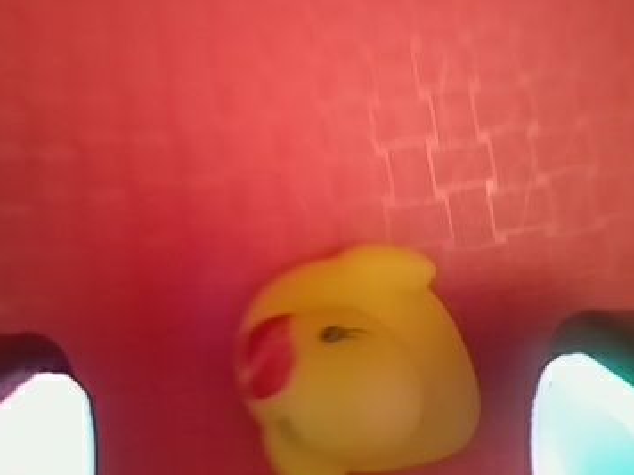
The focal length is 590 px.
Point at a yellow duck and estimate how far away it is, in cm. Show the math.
Location: (355, 374)
Endpoints: (310, 264), (395, 469)
Size in the image = √((395 − 310)² + (469 − 264)²) = 222 px
True size ≈ 3.2 cm
Depth = focal length × true size ÷ size in the image = 590 × 3.2 ÷ 222 = 8.5 cm
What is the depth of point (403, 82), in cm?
10.0
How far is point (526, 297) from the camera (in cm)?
9.8
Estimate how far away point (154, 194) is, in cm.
9.9
